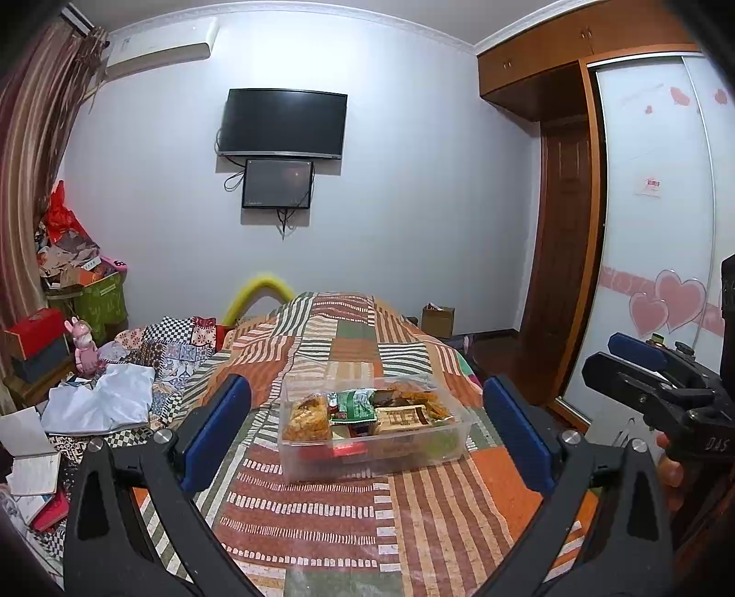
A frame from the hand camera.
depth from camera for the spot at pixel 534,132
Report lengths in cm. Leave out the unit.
191.1
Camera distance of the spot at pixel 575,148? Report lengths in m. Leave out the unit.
1.543
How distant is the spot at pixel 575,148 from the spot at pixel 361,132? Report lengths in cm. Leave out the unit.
168.1
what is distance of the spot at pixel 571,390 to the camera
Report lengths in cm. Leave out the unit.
119.4
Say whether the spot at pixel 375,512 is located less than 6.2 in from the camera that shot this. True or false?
false
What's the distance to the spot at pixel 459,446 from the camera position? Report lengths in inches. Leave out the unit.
13.4
